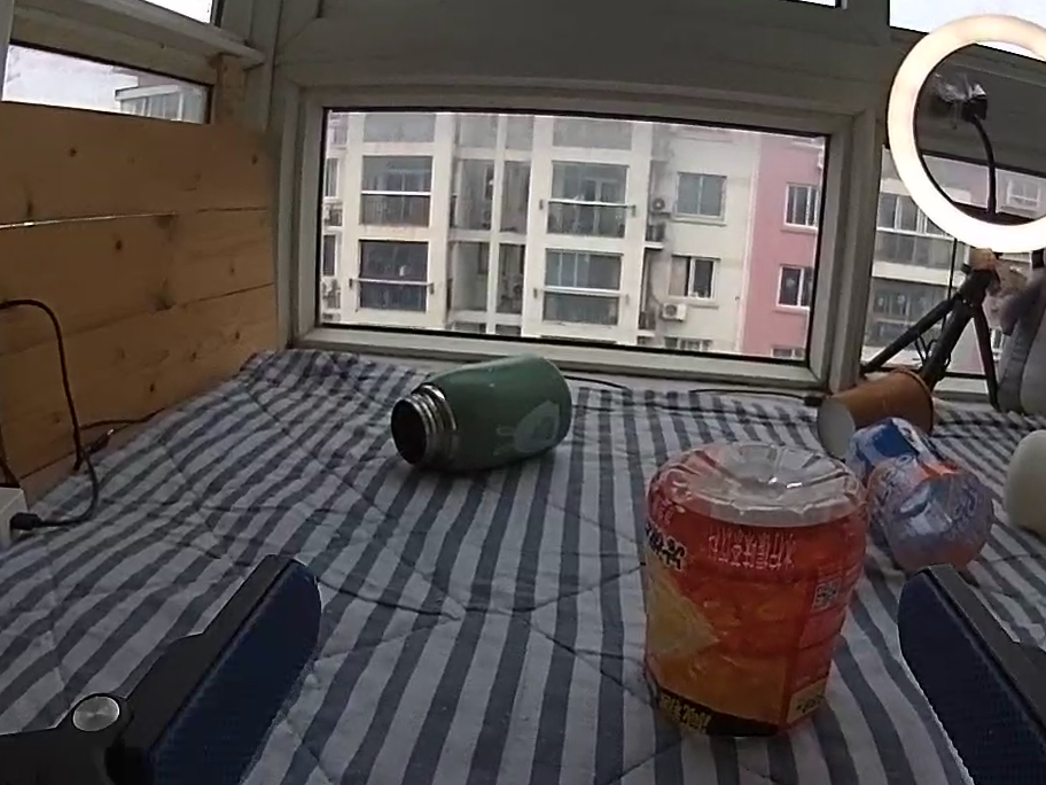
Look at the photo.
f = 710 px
If a pointer moved straight across the picture from right to left, would it pass the orange plastic cup at 755,585 before the green flask at 485,427?
Yes.
Which way would a fan aimed from the orange plastic cup at 755,585 at the green flask at 485,427 push the air, right or left as seen by the camera?
Left.
